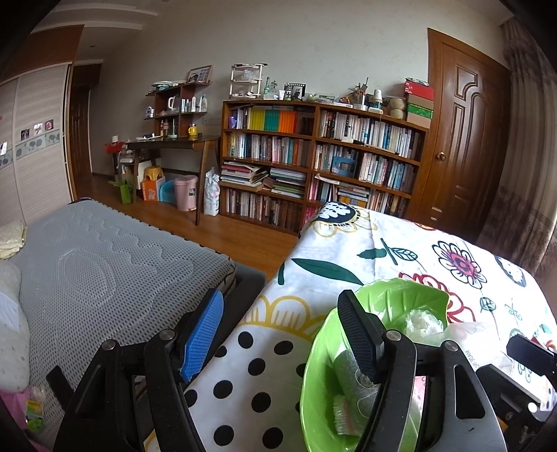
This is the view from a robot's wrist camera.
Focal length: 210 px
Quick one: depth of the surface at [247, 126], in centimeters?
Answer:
approx. 163.6 cm
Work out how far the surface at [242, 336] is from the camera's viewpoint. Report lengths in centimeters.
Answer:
approx. 20.3 cm
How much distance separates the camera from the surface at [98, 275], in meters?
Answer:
approx. 0.606 m
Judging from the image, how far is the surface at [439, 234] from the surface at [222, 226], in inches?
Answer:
approx. 66.2 in
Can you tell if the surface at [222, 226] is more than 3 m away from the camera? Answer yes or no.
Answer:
no
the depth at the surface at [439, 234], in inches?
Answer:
approx. 17.0 in
